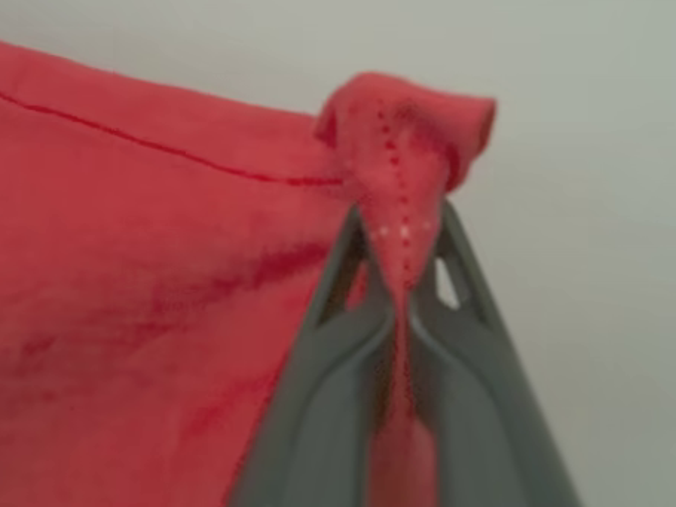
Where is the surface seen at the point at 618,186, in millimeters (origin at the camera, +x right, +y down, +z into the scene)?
(100, -24, 252)

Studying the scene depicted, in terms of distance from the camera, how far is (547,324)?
28.5 cm

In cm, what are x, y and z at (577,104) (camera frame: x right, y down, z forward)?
(9.2, -5.7, 27.0)

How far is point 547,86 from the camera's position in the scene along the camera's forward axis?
27.3cm

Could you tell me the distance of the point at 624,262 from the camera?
10.33 inches

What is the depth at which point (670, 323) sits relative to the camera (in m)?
0.270

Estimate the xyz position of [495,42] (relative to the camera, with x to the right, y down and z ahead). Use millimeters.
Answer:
(61, -83, 274)

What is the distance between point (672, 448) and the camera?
0.300 m

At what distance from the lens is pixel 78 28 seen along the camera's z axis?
27.4 centimetres

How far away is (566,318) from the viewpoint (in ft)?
0.921

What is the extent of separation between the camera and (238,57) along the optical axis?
0.265 m

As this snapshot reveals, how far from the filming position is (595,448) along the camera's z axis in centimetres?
31.1
